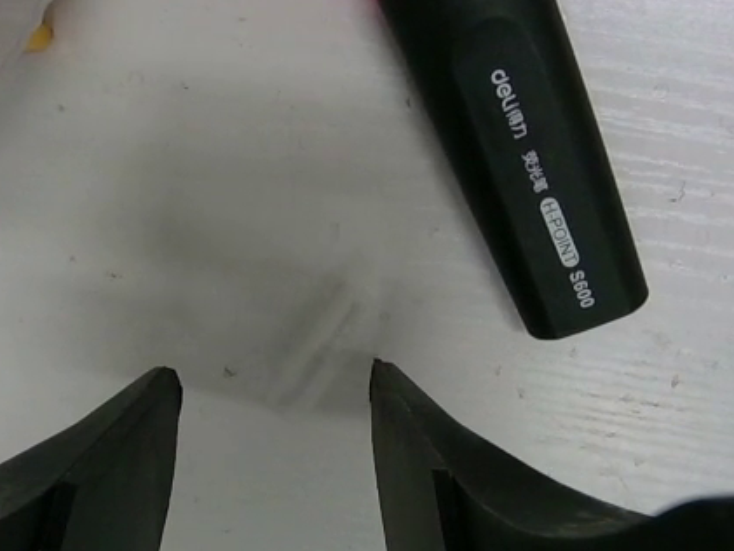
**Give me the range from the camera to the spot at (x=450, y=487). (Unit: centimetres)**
8.2 cm

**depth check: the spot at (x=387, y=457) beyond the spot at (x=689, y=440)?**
No

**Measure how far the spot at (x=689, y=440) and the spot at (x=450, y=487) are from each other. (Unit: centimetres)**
9.6 cm

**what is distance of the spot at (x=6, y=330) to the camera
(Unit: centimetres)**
15.9 cm

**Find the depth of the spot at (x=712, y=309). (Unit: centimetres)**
14.6 cm

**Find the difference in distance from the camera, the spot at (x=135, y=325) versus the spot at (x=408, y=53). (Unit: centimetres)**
3.0 cm

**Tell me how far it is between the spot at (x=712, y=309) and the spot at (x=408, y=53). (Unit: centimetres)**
8.1 cm

